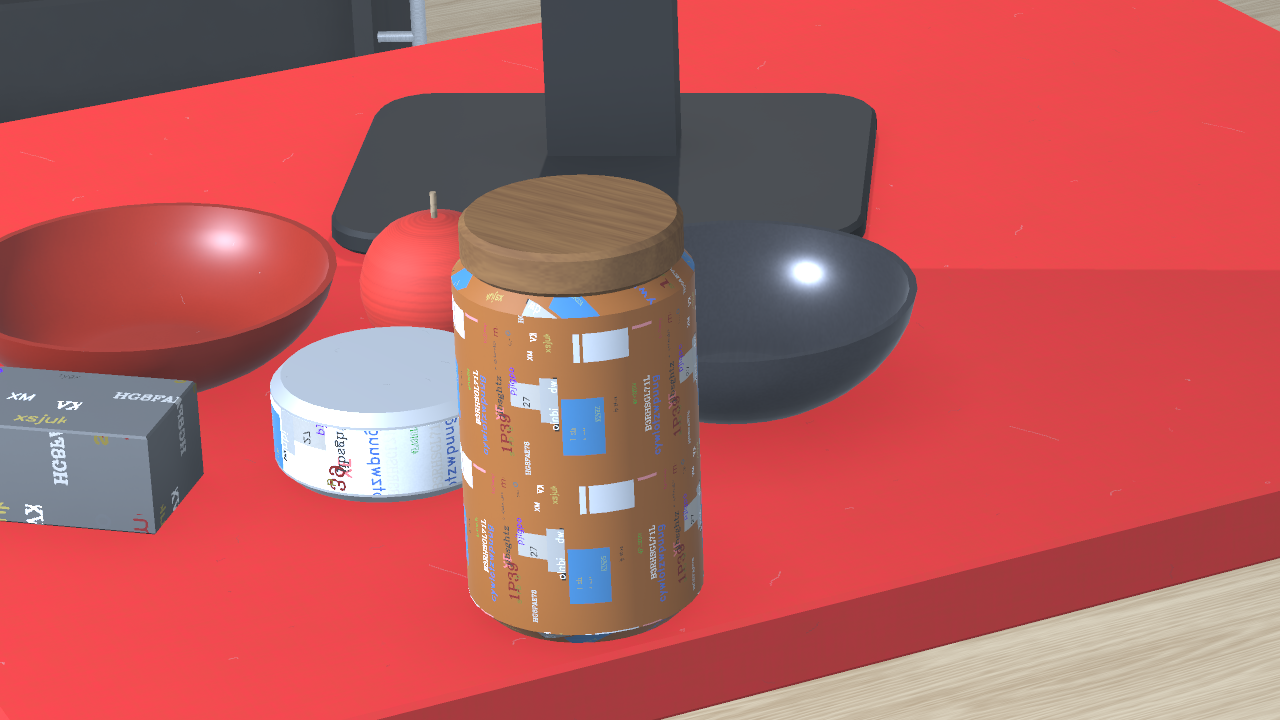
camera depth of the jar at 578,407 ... 4.3 feet
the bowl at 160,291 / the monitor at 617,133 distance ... 0.7 feet
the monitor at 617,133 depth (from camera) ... 5.7 feet
